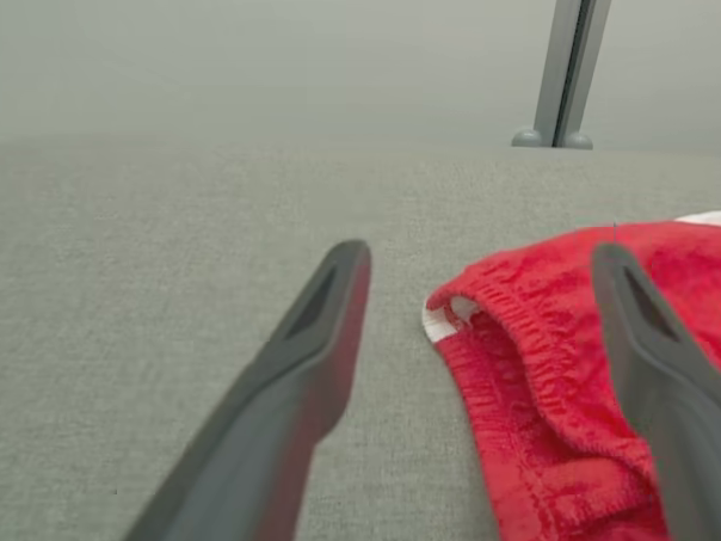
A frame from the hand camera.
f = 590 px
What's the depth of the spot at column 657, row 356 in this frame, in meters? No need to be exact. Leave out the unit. 0.07
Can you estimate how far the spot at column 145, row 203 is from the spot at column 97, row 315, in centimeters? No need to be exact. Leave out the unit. 10
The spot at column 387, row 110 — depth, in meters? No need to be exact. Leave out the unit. 0.78
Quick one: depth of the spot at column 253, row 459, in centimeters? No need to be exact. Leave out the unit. 7
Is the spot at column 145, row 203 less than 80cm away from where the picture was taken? Yes
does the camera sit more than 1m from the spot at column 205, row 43 No
